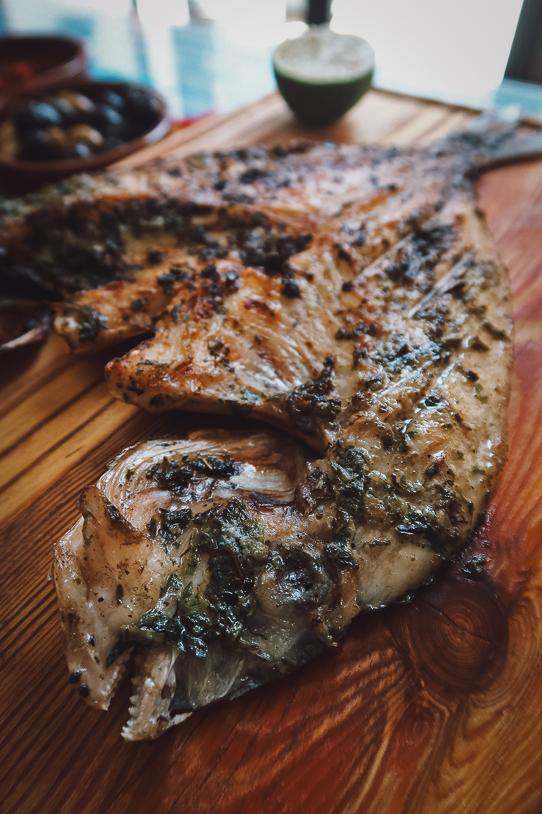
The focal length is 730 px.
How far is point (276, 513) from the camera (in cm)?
25.0
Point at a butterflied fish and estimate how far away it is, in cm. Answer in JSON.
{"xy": [319, 377], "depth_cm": 28.5}
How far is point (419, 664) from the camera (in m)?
0.244
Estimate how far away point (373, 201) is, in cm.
36.8
